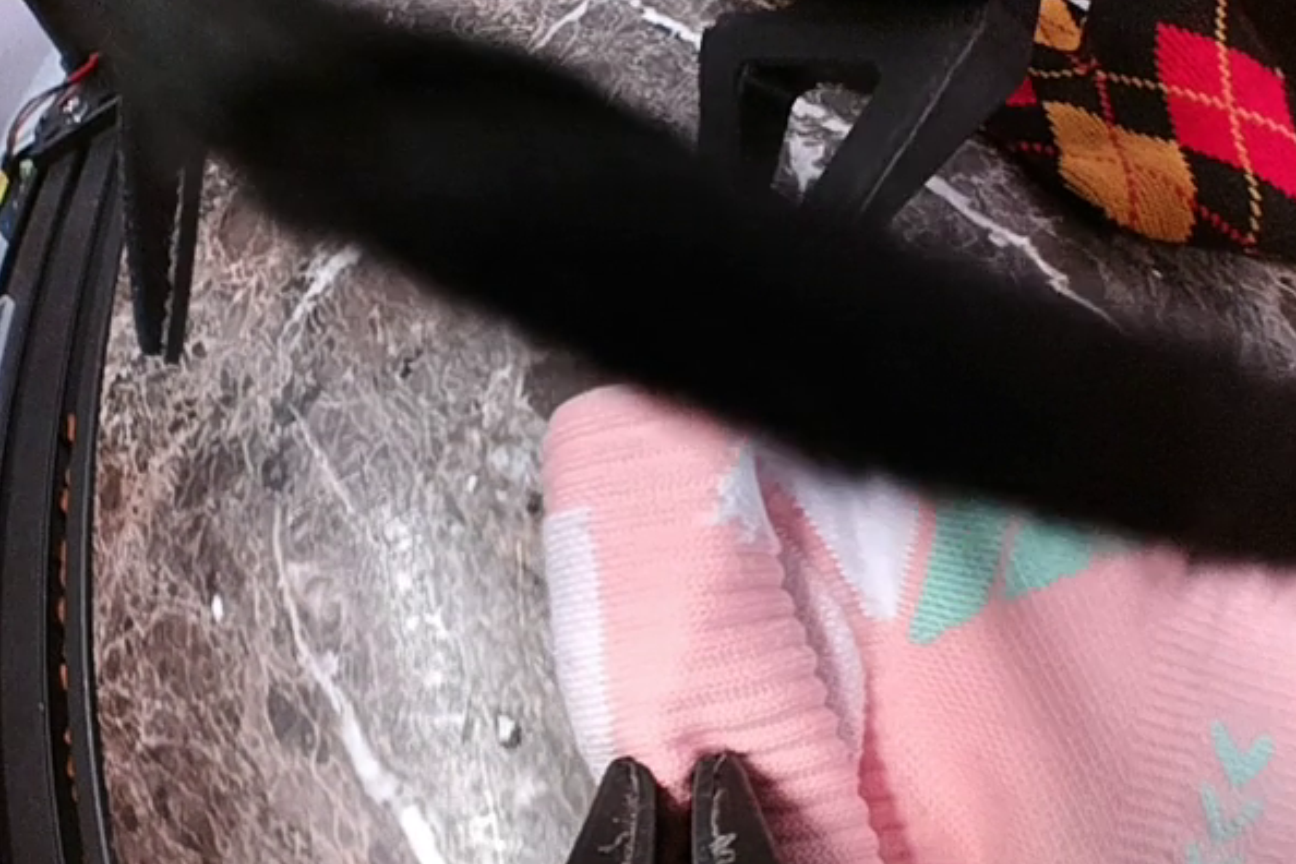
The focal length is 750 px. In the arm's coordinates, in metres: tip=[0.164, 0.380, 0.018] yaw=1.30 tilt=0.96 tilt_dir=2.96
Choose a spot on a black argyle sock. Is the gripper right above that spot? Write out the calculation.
Black argyle sock: at (1205, 118)
Spot straight below the gripper: (674, 792)
Offset right in the image ~ 0.127 m
Offset up in the image ~ 0.128 m
Image right, in the arm's axes = (cos(yaw), sin(yaw)) = (cos(1.30), sin(1.30)) = (0.267, 0.964)
Image up, in the arm's axes = (-sin(yaw), cos(yaw)) = (-0.964, 0.267)
Move = offset right * image right + offset up * image up = 0.127 * (0.267, 0.964) + 0.128 * (-0.964, 0.267) = (-0.089, 0.157) m
New position = tip + move = (0.164, 0.380) + (-0.089, 0.157) = (0.075, 0.537) m
Distance to move = sqrt((-0.089)**2 + 0.157**2) = 0.180 m
Lined up (within 0.02 m)? 0.180 >= 0.02, so no
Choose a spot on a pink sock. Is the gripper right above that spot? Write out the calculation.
Pink sock: at (976, 718)
Spot straight below the gripper: (674, 792)
Offset right in the image ~ 0.044 m
Offset up in the image ~ 0.008 m
Image right, in the arm's axes = (cos(yaw), sin(yaw)) = (cos(1.30), sin(1.30)) = (0.267, 0.964)
Image up, in the arm's axes = (-sin(yaw), cos(yaw)) = (-0.964, 0.267)
Move = offset right * image right + offset up * image up = 0.044 * (0.267, 0.964) + 0.008 * (-0.964, 0.267) = (0.004, 0.045) m
New position = tip + move = (0.164, 0.380) + (0.004, 0.045) = (0.168, 0.425) m
Distance to move = sqrt(0.004**2 + 0.045**2) = 0.045 m
Lined up (within 0.02 m)? 0.045 >= 0.02, so no
